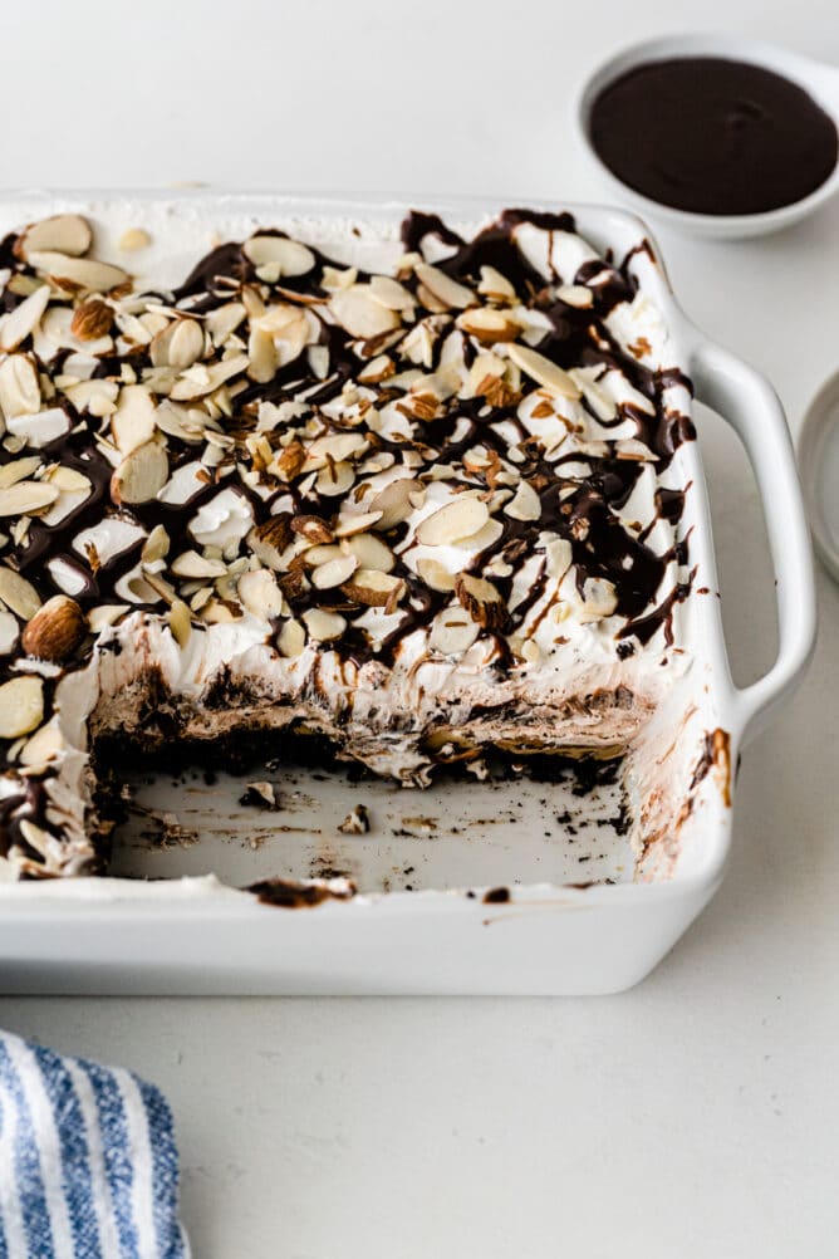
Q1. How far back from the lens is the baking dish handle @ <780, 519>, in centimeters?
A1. 48.3 centimeters

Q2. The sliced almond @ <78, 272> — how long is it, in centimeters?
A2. 2.4 centimeters

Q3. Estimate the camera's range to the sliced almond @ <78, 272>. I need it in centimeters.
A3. 51.8 centimeters

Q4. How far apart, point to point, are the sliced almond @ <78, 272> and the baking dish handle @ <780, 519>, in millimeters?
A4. 182 millimeters

